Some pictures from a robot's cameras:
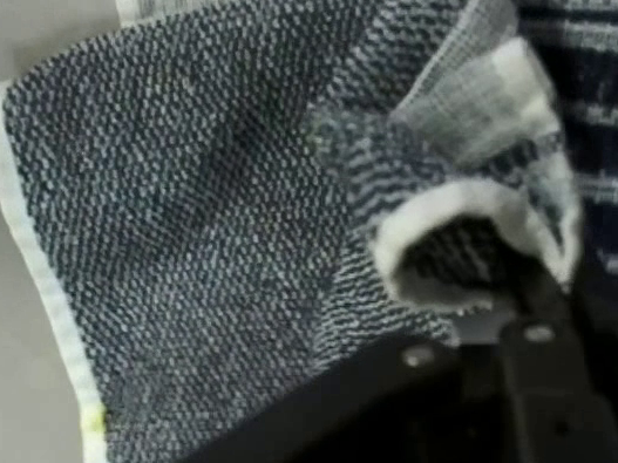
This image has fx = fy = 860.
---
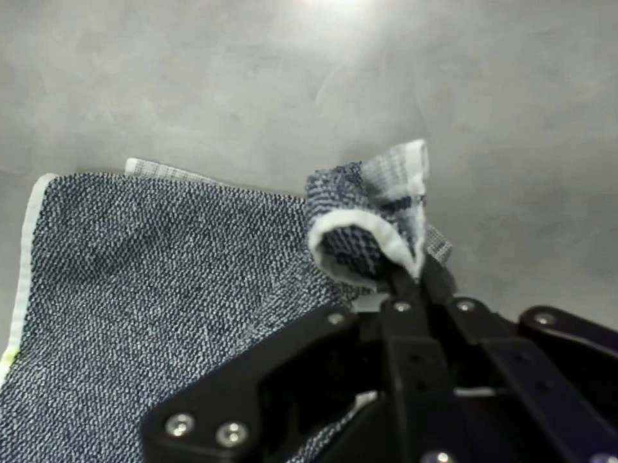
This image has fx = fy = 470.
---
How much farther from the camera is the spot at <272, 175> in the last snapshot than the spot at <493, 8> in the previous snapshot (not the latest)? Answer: 4.8in.
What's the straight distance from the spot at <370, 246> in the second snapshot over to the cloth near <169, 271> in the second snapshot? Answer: Roughly 7.1in.
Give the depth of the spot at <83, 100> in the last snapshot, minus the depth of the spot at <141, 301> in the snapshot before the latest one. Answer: 2.5in.
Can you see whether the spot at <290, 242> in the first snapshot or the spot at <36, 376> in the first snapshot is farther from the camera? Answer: The spot at <36, 376> in the first snapshot.
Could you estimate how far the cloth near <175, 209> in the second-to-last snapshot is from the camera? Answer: Roughly 11.0in.
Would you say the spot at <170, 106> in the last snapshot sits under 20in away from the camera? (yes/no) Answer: Yes.
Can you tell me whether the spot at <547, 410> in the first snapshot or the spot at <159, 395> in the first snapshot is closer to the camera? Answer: The spot at <547, 410> in the first snapshot.
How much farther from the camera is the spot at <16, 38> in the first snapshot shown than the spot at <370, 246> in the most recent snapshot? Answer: 5.7in.
